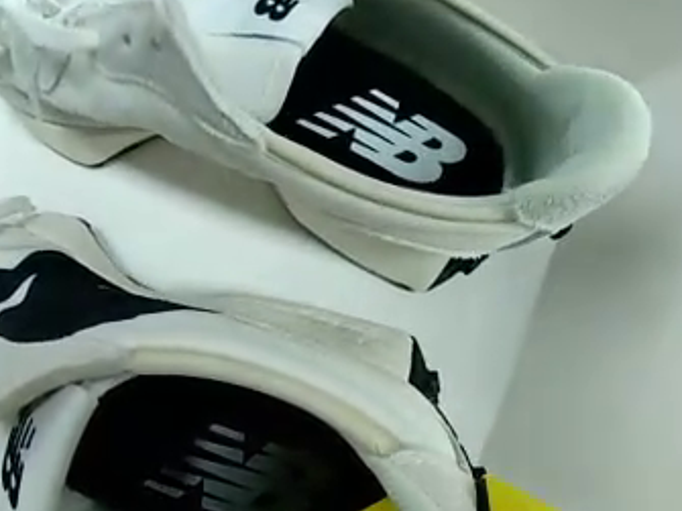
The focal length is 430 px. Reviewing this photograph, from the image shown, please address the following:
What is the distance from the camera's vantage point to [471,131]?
15.9cm

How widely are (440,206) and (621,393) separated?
96 millimetres

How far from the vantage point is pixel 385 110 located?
0.510 ft

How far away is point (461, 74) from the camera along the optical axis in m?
0.14

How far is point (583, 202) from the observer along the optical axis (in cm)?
9.5

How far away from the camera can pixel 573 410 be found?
0.15 m

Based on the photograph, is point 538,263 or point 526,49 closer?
point 526,49

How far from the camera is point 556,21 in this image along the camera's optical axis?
167 millimetres

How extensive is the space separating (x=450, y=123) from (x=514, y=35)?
4.7 cm

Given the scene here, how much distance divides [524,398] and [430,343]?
53 mm

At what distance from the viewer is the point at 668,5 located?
0.381 ft

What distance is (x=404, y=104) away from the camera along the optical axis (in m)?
0.16

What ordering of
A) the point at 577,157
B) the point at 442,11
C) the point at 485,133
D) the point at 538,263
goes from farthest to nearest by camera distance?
the point at 538,263
the point at 485,133
the point at 442,11
the point at 577,157

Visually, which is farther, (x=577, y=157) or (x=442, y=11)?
(x=442, y=11)

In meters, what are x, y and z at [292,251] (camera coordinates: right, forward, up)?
(-0.022, 0.189, 0.002)

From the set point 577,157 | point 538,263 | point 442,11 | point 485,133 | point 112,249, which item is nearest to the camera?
point 577,157

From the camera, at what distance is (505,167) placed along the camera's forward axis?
158mm

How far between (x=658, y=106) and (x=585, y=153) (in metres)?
0.11

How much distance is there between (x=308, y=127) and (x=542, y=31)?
130mm

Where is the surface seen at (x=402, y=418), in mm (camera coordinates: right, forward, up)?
(12, 89, -35)

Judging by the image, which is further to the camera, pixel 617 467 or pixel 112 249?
pixel 112 249

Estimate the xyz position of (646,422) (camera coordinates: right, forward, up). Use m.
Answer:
(0.099, 0.107, -0.054)
